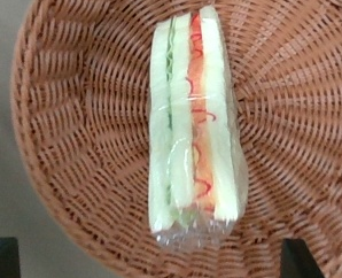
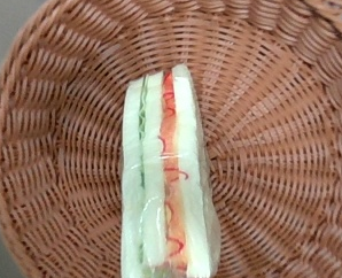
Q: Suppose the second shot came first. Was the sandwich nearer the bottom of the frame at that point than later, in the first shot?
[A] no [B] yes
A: B
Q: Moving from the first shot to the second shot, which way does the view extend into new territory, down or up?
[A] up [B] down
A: A
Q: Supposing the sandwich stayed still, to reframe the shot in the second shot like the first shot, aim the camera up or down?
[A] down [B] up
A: A
